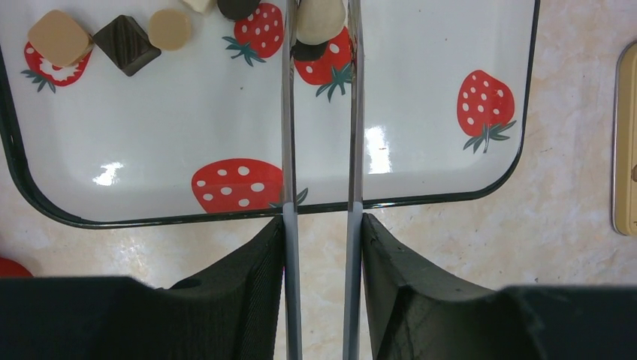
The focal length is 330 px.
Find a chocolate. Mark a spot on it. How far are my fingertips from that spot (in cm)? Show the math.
Where the fingertips would meet: at (323, 222), depth ≈ 14.9 cm
Chocolate: at (120, 39), depth ≈ 18.9 cm
Forward = object depth - fingertip depth = 18.9 - 14.9 = 4.0 cm
Right of the fingertips ≈ -12.0 cm
Down from the fingertips ≈ -10.2 cm
Distance = √(forward² + right² + down²) = √(4.0² + (-12.0)² + (-10.2)²) = 16.2 cm
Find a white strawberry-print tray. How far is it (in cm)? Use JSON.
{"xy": [146, 148], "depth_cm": 21.7}
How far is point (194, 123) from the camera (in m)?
0.220
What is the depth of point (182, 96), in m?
0.215
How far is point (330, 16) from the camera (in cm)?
16.9
